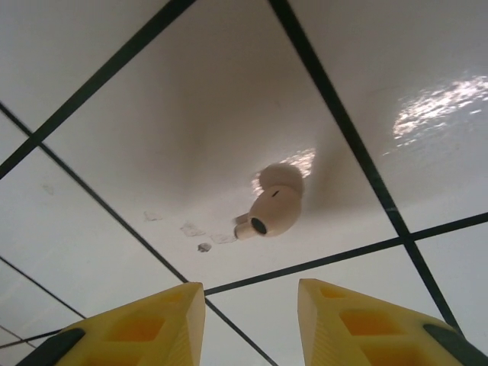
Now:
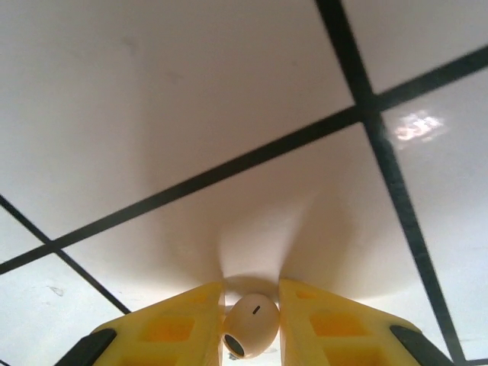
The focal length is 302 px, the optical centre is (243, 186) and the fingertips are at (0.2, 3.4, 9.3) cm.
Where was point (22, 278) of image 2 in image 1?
[19, 178]
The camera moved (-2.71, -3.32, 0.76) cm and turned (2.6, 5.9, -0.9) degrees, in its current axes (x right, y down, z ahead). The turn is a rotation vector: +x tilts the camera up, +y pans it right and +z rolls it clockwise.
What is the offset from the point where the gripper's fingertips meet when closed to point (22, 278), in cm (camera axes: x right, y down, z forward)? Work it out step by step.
Match in image 1: (19, 178)
Lens distortion: small
With the camera's turn undone = (19, 178) rotated by (-2.6, -5.9, 0.9) degrees = (-33, 188)
Parallax in y = 188 - 278 = -90 px
Pixels from centre = 188 - 186 = 2 px
Depth = (focal length · move down - pixels from centre · move ahead) / parallax = (302 · (-3.32) - 2 · 0.76) / (-90) = (-1002.64 - 1.52) / (-90) = -1004.16 / (-90) = 11.2 cm
Right of the camera = (x - centre x) · depth / focal length = (22 - 243) · 11.2 / 302 = -8.2 cm
Down from the camera = (y - centre y) · depth / focal length = (278 - 186) · 11.2 / 302 = 3.4 cm
From the fingertips = (right, down, depth) - fingertips = (-8.2, 3.4, 11.2) - (0.2, 3.4, 9.3) = (-8.4, 0.0, 1.9) cm
Is that point where the fingertips would close? no
